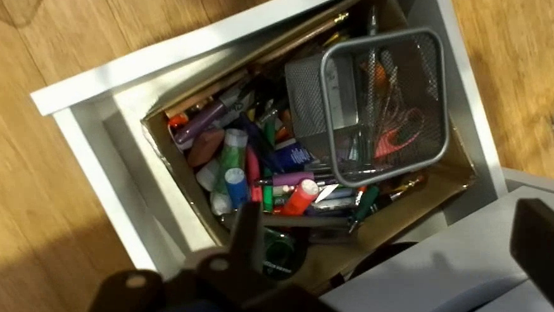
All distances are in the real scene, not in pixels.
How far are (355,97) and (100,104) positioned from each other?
0.24 m

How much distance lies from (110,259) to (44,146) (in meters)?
0.22

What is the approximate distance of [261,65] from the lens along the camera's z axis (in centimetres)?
40.3

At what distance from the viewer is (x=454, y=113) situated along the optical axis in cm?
41.6

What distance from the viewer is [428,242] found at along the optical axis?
0.37 meters

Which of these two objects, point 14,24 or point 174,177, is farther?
point 14,24

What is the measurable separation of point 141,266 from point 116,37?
51.9 centimetres

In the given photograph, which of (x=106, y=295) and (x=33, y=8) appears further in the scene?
(x=33, y=8)

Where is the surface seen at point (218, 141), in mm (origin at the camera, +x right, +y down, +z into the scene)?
(-51, -13, 405)

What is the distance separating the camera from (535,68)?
939 millimetres

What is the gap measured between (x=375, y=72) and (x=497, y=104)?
2.046ft

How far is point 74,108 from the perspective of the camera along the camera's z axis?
34.1 centimetres

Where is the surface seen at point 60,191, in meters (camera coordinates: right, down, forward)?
(-0.351, 0.059, 0.774)

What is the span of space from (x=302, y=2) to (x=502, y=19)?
0.71 metres

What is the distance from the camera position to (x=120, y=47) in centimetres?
77.0

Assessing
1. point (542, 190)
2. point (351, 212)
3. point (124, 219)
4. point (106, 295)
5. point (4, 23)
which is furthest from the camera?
point (4, 23)

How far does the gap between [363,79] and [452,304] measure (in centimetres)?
21.0

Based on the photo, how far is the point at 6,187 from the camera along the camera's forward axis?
755 mm

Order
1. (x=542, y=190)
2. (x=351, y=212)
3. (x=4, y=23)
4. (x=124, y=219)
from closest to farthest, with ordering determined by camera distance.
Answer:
1. (x=124, y=219)
2. (x=542, y=190)
3. (x=351, y=212)
4. (x=4, y=23)

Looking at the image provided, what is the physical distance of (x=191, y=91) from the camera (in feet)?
1.20

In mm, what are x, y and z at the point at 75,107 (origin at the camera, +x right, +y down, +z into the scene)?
(-145, -35, 344)

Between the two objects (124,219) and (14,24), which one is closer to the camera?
(124,219)

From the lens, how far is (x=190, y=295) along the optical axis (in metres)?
0.11
